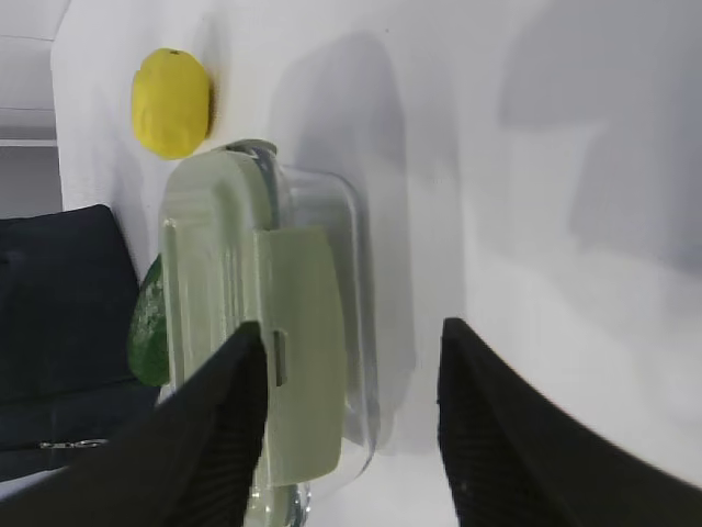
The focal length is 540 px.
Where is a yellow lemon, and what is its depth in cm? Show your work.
Position in the image: (171, 82)
Endpoints: (171, 49), (171, 158)
Size in the image = 158 - 49 = 109 px
Actual size ≈ 6.3 cm
Depth = focal length * actual size / size in the image = 540 * 6.3 / 109 = 31.2 cm
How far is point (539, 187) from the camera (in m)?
0.148
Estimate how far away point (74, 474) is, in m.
0.065
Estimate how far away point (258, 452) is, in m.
0.111
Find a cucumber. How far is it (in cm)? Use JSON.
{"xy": [147, 343], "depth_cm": 37.0}
